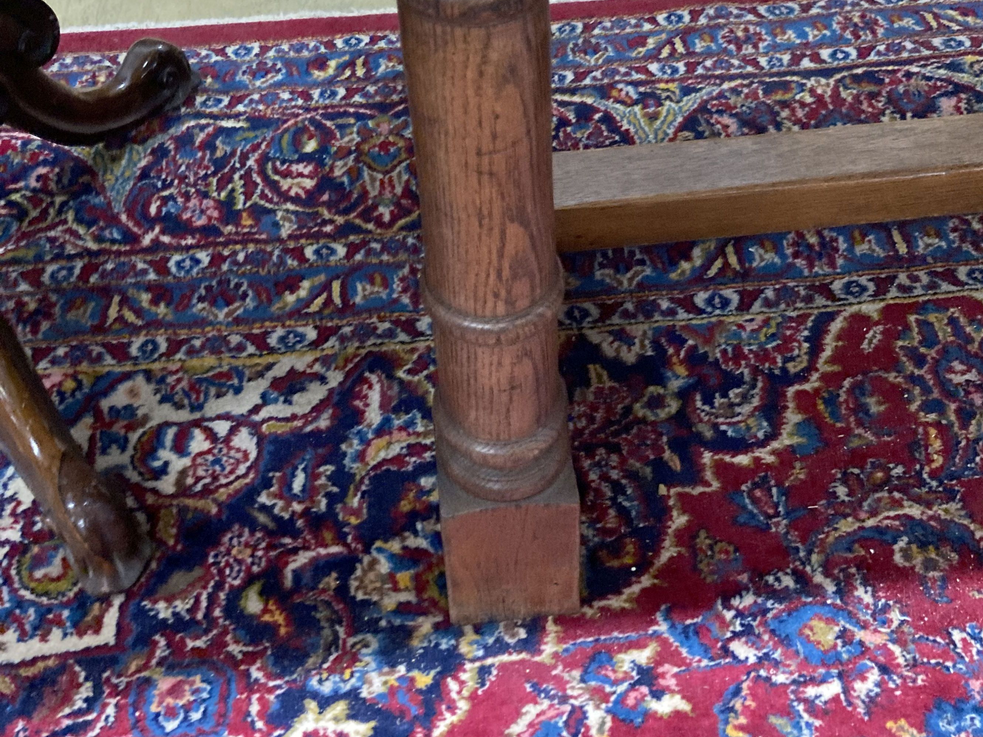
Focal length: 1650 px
[INFO] required jaw opening for the square block foot @ column 511, row 552 (cm): 10
[INFO] estimated depth of the square block foot @ column 511, row 552 (cm): 121
